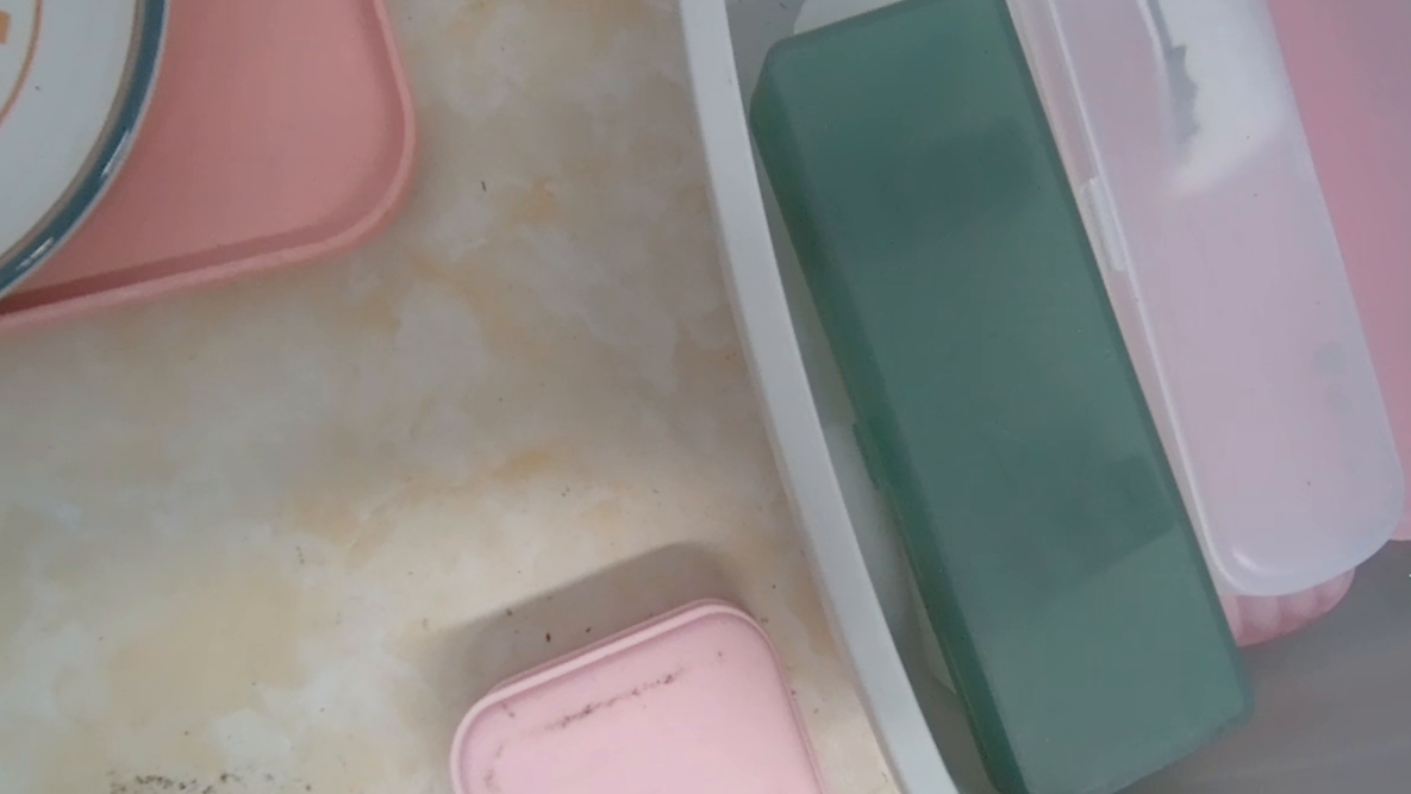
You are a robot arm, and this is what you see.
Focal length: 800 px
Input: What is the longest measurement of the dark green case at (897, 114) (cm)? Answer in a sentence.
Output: The span of the dark green case at (897, 114) along its longest direction is 19.3 cm.
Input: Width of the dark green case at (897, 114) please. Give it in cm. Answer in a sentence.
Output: The real-world width of the dark green case at (897, 114) is close to 7.2 cm.
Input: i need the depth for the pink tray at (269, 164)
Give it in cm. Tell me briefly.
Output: The depth of the pink tray at (269, 164) is 22.5 cm.
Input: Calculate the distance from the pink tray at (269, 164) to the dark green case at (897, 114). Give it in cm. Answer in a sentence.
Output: The segment joining the pink tray at (269, 164) and the dark green case at (897, 114) has a length of 17.5 cm.
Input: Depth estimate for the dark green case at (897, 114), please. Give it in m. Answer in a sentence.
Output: The distance from the camera to the dark green case at (897, 114) is 0.202 m.
